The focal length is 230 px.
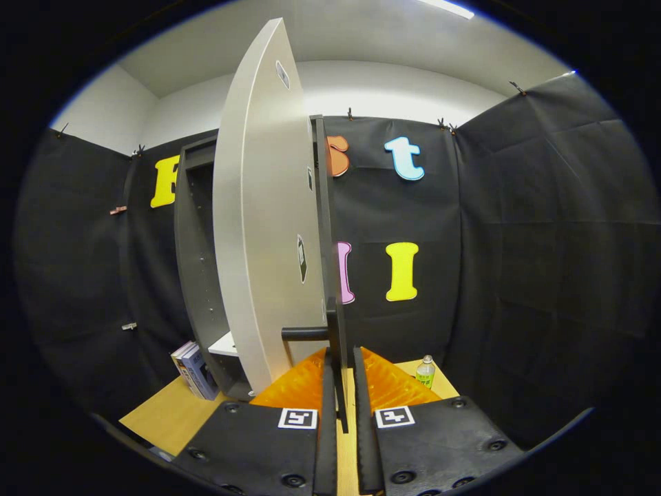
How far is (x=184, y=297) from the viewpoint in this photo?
456 millimetres

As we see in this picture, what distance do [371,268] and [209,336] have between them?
0.68m

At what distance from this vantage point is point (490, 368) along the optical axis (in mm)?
676

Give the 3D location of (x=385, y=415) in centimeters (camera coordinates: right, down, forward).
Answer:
(1.8, 6.5, 5.4)

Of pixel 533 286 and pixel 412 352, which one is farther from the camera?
pixel 412 352

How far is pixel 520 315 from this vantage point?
592 millimetres

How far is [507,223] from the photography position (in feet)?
2.26

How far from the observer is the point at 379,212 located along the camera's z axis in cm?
92.4

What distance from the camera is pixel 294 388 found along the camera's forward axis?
0.275 feet

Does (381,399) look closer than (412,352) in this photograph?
Yes

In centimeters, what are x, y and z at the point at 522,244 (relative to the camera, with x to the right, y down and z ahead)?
(71.0, -2.3, 61.5)

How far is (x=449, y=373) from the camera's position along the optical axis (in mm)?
953

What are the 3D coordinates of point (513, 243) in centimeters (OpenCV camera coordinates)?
(70.2, -2.9, 66.0)

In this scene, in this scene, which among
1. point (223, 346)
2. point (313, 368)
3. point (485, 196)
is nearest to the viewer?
point (313, 368)

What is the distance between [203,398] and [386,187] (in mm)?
1223

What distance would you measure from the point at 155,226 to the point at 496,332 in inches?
64.26

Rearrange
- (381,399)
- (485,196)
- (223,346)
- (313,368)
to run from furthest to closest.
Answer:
(485,196), (223,346), (313,368), (381,399)

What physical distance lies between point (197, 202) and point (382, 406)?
63.1 cm

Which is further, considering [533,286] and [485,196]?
[485,196]

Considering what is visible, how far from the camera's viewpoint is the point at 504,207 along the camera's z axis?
0.70 m

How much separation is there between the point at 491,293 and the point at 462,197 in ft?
1.79

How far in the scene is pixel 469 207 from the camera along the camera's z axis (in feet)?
2.99

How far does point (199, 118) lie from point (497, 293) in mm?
1780
